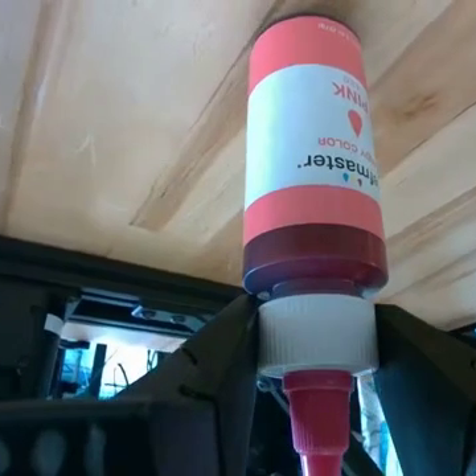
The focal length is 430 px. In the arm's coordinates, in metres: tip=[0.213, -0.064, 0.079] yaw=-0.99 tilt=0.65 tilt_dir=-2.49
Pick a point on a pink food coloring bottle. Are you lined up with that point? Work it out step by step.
Pink food coloring bottle: at (315, 158)
Spot straight below the gripper: (294, 97)
Offset right in the image ≈ 0.001 m
Offset up in the image ≈ 0.027 m, after correcting for the viewing angle (in raw pixels, the point is below the landing spot)
Image right, in the arm's axes = (cos(yaw), sin(yaw)) = (cos(-0.99), sin(-0.99)) = (0.549, -0.836)
Image up, in the arm's axes = (-sin(yaw), cos(yaw)) = (0.836, 0.549)
Move = offset right * image right + offset up * image up = 0.001 * (0.549, -0.836) + 0.027 * (0.836, 0.549) = (0.023, 0.014) m
Goal = tip + move = (0.213, -0.064) + (0.023, 0.014) = (0.236, -0.050) m
Distance to move = sqrt(0.023^2 + 0.014^2) = 0.027 m
Lined up (within 0.02 m)? 0.027 >= 0.02, so no
